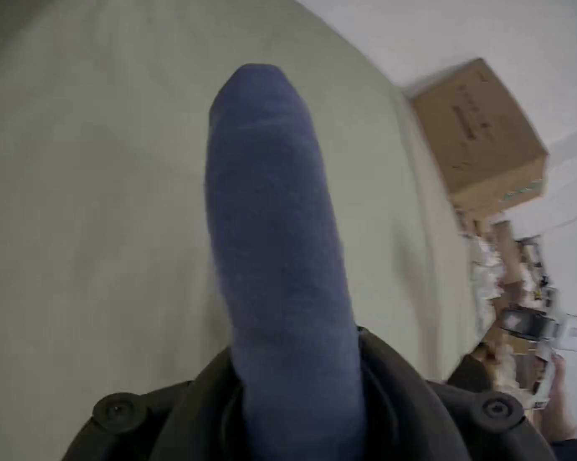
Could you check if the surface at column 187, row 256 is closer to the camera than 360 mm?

Yes.

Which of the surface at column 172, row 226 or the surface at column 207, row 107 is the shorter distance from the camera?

surface at column 172, row 226

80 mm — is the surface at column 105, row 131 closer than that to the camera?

No.

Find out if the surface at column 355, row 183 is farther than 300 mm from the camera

Yes.

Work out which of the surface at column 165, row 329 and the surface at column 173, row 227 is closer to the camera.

surface at column 165, row 329

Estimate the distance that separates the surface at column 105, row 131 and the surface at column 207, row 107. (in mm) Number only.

123

